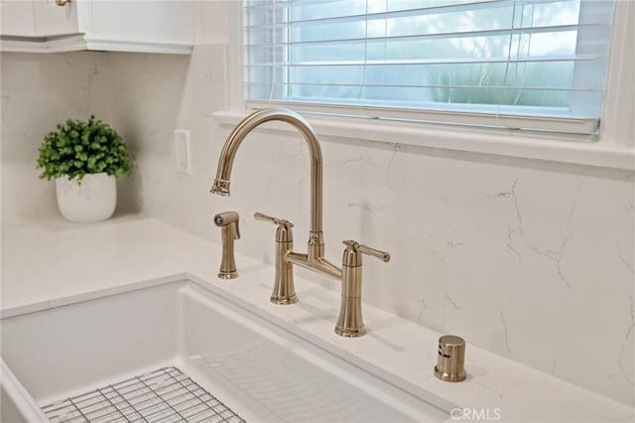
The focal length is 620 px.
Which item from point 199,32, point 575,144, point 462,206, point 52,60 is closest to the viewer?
point 575,144

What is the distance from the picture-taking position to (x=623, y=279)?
852 millimetres

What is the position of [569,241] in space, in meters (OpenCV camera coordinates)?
(0.37, 0.04, 0.90)

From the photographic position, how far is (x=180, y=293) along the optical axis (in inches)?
55.9

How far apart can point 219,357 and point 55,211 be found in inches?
38.8

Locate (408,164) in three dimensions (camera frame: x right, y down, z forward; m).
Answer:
(0.16, -0.08, 1.11)

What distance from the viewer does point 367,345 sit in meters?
1.06

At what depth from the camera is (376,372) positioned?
0.98 m

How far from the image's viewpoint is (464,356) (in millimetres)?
984

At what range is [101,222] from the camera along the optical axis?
187 centimetres

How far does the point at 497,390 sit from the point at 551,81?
476 millimetres

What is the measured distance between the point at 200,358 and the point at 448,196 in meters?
0.67

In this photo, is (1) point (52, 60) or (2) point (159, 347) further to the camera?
(1) point (52, 60)

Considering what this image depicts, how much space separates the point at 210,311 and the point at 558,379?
71 centimetres

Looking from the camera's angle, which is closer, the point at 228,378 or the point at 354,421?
the point at 354,421

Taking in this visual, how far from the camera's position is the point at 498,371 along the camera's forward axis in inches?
38.4

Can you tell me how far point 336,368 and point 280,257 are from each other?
0.27 metres

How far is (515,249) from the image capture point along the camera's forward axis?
3.19ft

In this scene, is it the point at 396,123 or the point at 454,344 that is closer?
the point at 454,344

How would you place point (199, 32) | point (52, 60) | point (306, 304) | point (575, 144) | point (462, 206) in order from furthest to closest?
1. point (52, 60)
2. point (199, 32)
3. point (306, 304)
4. point (462, 206)
5. point (575, 144)

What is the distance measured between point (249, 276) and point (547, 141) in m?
0.73

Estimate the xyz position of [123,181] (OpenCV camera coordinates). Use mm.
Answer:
(-640, -100, 2049)

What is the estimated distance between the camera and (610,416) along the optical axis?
0.85m
